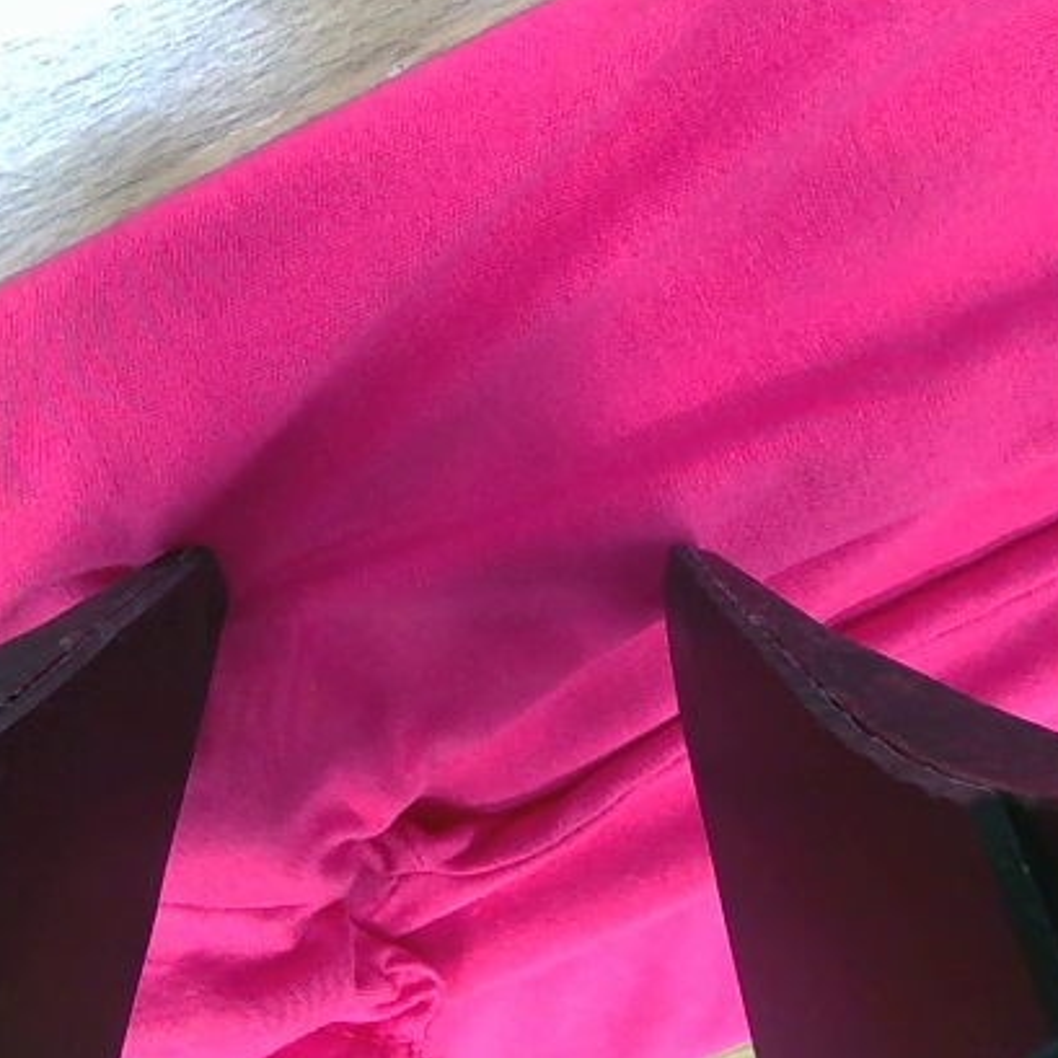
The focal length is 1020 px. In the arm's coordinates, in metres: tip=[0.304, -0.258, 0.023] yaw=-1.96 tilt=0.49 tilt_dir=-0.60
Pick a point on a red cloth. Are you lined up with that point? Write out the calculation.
Red cloth: at (849, 249)
Where the gripper would land: (440, 566)
Error right in the picture ≈ 0.055 m
Error up in the picture ≈ 0.047 m
Picture right, in the arm's axes = (cos(yaw), sin(yaw)) = (cos(-1.96), sin(-1.96)) = (-0.379, -0.925)
Picture up, in the arm's axes = (-sin(yaw), cos(yaw)) = (0.925, -0.379)
Move = error right × picture right + error up × picture up = 0.055 × (-0.379, -0.925) + 0.047 × (0.925, -0.379) = (0.023, -0.069) m
New position = tip + move = (0.304, -0.258) + (0.023, -0.069) = (0.327, -0.327) m
Length of the move = √(0.023² + (-0.069)²) = 0.073 m
Lined up (within 0.02 m)? 0.073 ≥ 0.02, so no
